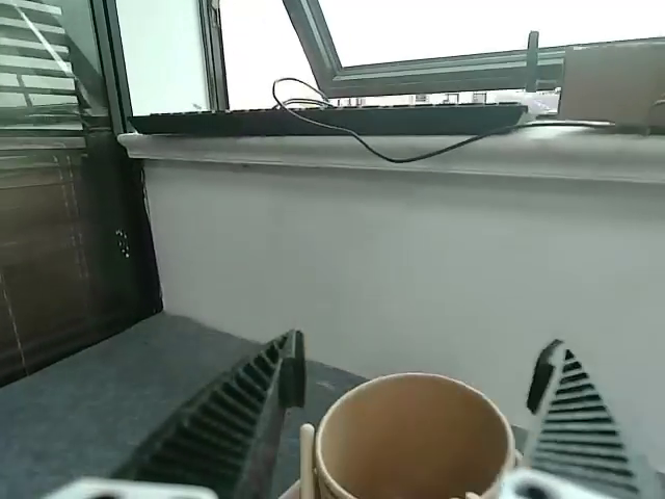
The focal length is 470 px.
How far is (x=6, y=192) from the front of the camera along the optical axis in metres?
0.521

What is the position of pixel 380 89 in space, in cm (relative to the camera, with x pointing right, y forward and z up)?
(5.9, 75.3, 25.8)

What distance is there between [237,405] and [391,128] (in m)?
0.336

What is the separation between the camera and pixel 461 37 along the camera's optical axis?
2.141ft

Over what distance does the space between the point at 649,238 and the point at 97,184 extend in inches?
23.76

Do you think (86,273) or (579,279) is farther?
(86,273)

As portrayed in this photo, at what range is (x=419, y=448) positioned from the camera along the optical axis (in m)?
0.215

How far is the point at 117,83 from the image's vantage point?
59.9 cm

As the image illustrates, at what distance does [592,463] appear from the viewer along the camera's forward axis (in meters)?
0.082

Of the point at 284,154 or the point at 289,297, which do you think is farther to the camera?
the point at 289,297

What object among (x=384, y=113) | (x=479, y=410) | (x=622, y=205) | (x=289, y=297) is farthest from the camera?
(x=289, y=297)

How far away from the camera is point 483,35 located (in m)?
0.636

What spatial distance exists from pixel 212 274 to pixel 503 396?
0.405 meters

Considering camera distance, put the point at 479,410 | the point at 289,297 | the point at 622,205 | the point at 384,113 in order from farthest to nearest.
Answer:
the point at 289,297
the point at 384,113
the point at 622,205
the point at 479,410

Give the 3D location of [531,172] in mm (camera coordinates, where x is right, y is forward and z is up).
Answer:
(138, 345, 58)

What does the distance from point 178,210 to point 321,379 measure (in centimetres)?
31.3

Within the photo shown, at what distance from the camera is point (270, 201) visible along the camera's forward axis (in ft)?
1.786

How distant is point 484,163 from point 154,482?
0.334 meters

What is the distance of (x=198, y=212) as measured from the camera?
629 mm

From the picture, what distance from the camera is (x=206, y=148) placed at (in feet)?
1.790

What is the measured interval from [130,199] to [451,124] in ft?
1.538

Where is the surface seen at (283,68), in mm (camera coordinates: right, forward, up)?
(-100, 769, 299)

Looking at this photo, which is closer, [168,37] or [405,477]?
[405,477]
